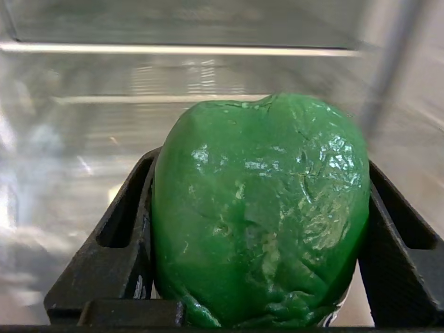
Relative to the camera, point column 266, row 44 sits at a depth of 41 centimeters.
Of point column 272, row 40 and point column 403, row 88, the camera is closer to point column 403, row 88.
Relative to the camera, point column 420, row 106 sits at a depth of 32 centimeters.
